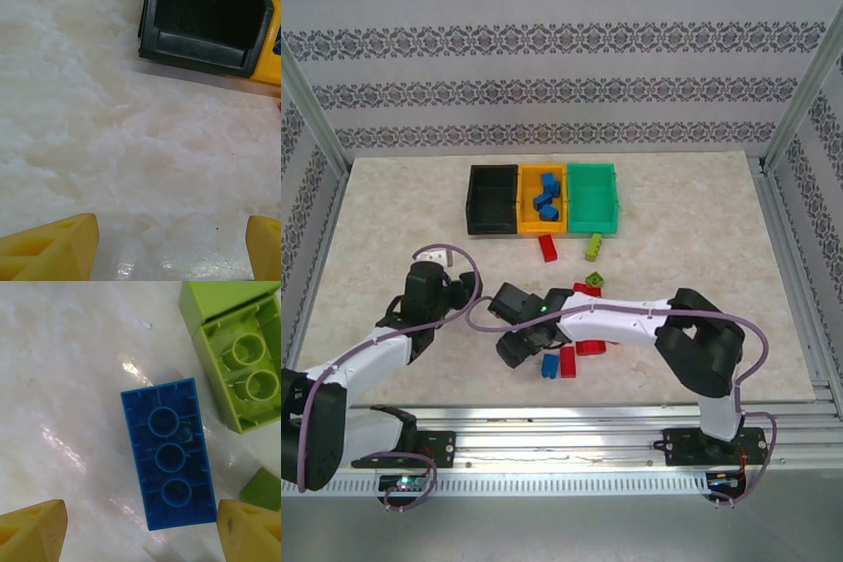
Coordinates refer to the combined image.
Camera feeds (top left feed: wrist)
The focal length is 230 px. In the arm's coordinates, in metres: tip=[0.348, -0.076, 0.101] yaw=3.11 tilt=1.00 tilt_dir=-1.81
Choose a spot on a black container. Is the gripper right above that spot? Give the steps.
Black container: pixel (204, 29)
Where the gripper would land: (135, 245)
Gap right in the picture: about 0.065 m
Gap up in the picture: about 0.257 m
Picture right, in the arm's axes = (cos(yaw), sin(yaw)) = (cos(3.11), sin(3.11)) = (-1.000, 0.032)
Picture up, in the arm's axes = (-sin(yaw), cos(yaw)) = (-0.032, -1.000)
Move = gap right * picture right + gap up * picture up = 0.065 * (-1.000, 0.032) + 0.257 * (-0.032, -1.000) = (-0.073, -0.255) m
New position = tip + move = (0.348, -0.076) + (-0.073, -0.255) = (0.275, -0.331) m
Distance to move = sqrt((-0.073)^2 + (-0.255)^2) = 0.265 m
Lined up (within 0.02 m)? 0.265 >= 0.02, so no
